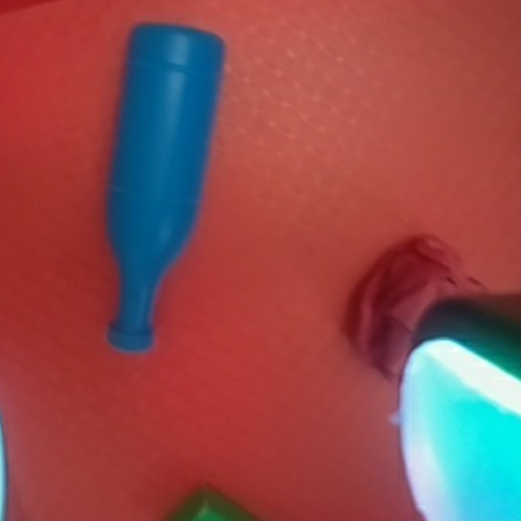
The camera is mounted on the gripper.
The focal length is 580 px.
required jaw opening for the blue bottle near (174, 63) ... 3.0 cm
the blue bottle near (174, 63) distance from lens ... 18.5 cm
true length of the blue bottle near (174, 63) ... 11.4 cm
